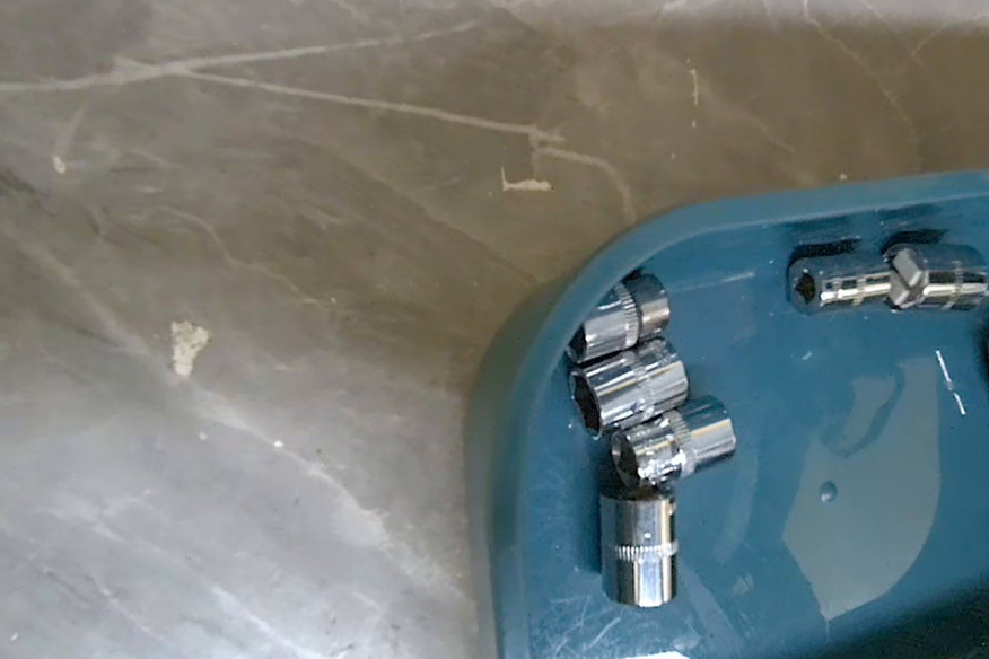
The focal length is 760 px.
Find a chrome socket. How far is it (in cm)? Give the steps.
Pixel: (688, 436)
Opposite edges: (617, 469), (731, 420)
Apparent span = sqrt((731 - 617)^2 + (469 - 420)^2) = 124 px
True span: about 3.2 cm
Depth = focal length * true span / apparent span = 760 * 3.2 / 124 = 19.6 cm
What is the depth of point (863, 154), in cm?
22.9
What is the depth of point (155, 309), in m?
0.158
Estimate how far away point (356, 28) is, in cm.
17.1
